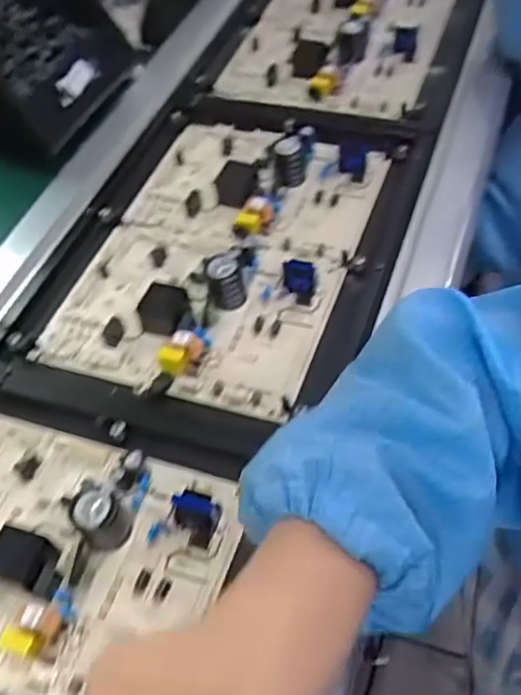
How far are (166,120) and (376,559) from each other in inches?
19.87

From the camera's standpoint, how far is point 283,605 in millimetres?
247

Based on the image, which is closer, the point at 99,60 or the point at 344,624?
the point at 344,624

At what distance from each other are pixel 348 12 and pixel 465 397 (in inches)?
21.77

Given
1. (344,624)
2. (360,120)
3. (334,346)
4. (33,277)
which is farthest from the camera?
(360,120)

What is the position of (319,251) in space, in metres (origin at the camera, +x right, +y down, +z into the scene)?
(0.047, -0.075, 0.527)

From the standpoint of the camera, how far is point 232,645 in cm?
24.0

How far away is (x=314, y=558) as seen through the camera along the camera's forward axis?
257mm

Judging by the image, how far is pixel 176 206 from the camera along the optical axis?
22.80 inches

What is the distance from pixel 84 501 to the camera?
387 mm

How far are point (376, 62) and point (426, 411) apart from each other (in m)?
0.491

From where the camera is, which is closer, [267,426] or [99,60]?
[267,426]

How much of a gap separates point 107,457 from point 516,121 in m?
0.638

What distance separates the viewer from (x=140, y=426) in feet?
1.431

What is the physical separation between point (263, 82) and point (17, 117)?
24.5 cm

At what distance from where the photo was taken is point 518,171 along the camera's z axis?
34.06 inches

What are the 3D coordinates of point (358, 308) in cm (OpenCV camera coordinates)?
(7.3, -2.9, 49.7)

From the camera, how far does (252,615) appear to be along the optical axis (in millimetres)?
245

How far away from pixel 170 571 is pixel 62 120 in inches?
16.37

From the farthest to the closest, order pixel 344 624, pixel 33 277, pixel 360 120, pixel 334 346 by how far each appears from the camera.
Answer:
1. pixel 360 120
2. pixel 33 277
3. pixel 334 346
4. pixel 344 624

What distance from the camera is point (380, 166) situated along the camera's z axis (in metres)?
0.587

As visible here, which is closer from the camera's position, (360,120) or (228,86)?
(360,120)

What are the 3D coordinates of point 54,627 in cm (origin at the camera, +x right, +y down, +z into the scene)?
(-11.1, 15.1, 36.1)
